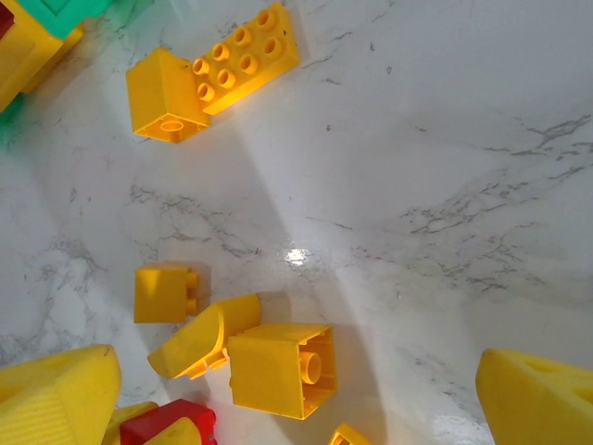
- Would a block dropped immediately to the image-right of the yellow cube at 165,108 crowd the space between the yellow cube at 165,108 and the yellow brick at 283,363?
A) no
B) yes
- B) yes
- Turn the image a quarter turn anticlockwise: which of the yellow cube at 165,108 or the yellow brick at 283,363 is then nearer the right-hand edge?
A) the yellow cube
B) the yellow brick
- B) the yellow brick
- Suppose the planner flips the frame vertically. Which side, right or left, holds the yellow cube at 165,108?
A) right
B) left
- B) left
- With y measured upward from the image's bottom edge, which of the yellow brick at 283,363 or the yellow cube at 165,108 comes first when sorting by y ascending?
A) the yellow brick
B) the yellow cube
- A) the yellow brick
